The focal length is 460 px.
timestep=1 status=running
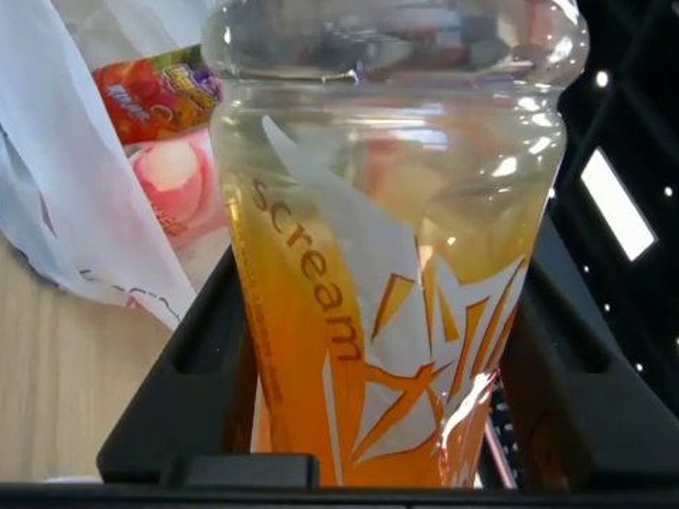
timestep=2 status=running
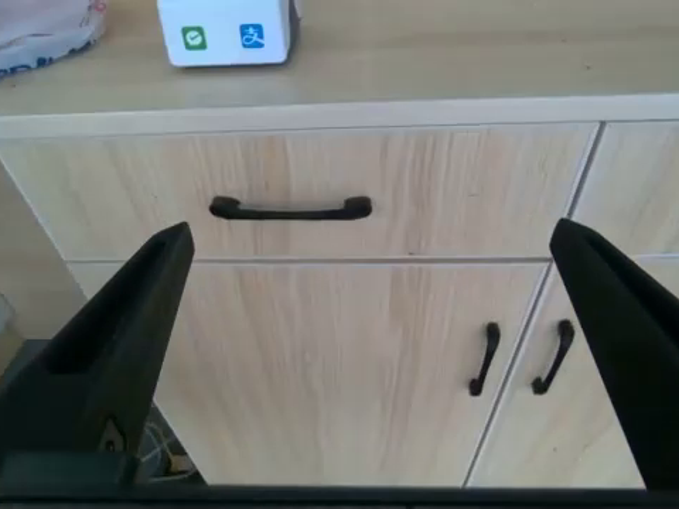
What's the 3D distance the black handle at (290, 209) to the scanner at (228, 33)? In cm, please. 14.2
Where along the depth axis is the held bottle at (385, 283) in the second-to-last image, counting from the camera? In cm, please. 7.5
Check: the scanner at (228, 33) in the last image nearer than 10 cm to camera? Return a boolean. false
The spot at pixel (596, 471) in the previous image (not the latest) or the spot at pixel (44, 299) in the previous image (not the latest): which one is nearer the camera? spot at pixel (596, 471) in the previous image (not the latest)
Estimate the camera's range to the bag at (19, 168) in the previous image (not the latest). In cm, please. 20.0
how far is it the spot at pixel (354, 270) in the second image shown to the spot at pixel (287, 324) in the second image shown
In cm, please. 11.4
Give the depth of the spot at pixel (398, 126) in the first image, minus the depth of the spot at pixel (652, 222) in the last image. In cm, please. -31.8
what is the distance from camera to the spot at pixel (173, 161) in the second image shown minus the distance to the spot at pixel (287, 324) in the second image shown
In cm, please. -15.0
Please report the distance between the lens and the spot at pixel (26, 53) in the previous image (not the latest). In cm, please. 19.8
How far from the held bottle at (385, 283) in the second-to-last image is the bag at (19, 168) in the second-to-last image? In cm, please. 19.7
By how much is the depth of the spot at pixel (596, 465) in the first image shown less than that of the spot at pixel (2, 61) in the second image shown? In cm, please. 31.9
